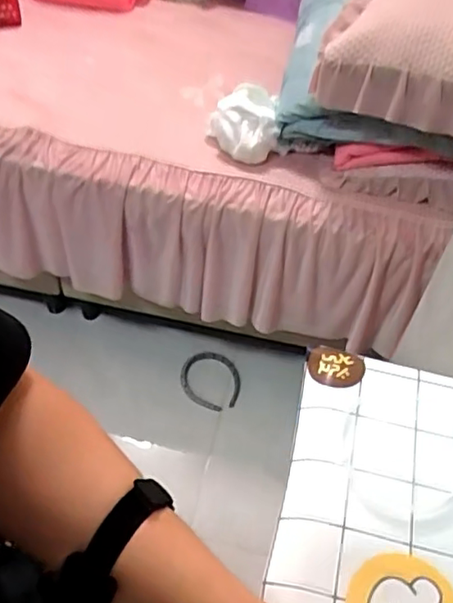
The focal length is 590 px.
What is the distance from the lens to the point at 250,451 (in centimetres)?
139.8

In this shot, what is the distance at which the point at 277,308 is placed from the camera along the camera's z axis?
3.769ft

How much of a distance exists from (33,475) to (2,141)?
85.5 cm

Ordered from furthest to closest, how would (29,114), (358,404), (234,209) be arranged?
(29,114) > (234,209) > (358,404)

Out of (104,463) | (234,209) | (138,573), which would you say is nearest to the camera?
(138,573)

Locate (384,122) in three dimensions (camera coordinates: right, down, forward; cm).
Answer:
(26.3, -29.9, 99.0)

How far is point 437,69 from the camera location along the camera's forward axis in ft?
3.100

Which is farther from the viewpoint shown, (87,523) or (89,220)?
(89,220)

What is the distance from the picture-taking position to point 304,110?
105.2 cm

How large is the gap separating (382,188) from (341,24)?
1.087ft

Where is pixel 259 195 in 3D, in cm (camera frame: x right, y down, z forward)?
(5.9, -19.1, 107.1)

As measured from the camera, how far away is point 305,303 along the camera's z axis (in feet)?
3.967

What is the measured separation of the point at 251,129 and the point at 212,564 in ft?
2.779

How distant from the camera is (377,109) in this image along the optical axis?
3.318 feet

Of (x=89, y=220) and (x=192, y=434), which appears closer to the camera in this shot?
(x=89, y=220)

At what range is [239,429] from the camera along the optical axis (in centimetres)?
137.3

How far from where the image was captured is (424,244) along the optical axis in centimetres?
104.7

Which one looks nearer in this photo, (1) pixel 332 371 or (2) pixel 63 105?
(1) pixel 332 371

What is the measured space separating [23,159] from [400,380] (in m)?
0.819

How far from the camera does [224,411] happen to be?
1.328 meters

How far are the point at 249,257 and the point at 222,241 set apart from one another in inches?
2.33

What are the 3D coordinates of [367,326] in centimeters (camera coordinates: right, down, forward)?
(28.5, 5.1, 119.2)

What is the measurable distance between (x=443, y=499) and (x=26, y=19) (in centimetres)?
133.6
